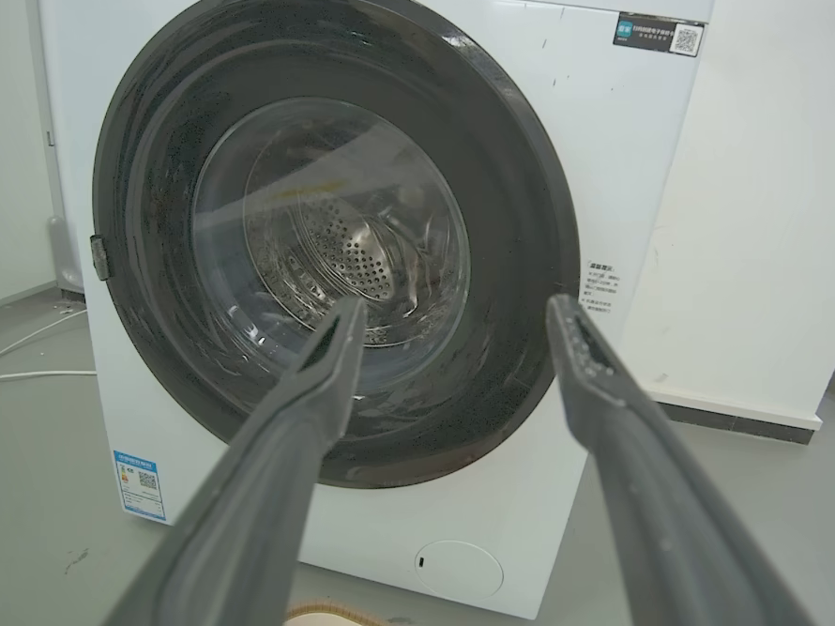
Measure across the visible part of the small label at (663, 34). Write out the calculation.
Actual size: about 6.7 cm
Endpoints: (617, 27), (700, 40)
Apparent size = sqrt((700 - 617)^2 + (40 - 27)^2) = 84 px
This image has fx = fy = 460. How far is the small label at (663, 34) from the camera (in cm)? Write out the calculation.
Depth = focal length * actual size / apparent size = 460 * 6.7 / 84 = 36.7 cm
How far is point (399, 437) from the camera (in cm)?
49.7
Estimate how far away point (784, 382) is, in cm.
102.7
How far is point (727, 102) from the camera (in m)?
0.86
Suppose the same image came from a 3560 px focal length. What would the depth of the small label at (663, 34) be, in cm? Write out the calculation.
Depth = focal length * actual size / apparent size = 3560 * 6.7 / 84 = 284.0 cm
